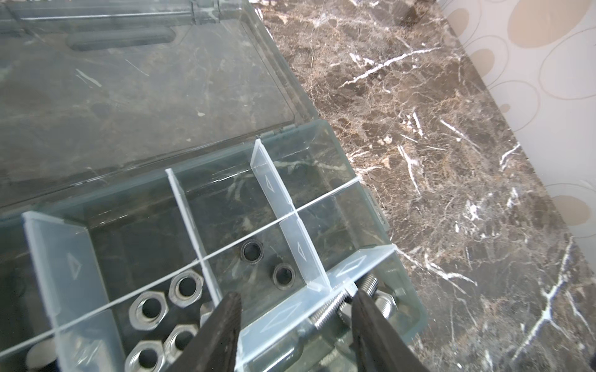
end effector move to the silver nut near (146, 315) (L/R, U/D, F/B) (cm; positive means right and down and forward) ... (-11.4, +6.7, +4.1)
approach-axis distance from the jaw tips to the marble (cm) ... 13.9
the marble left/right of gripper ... right
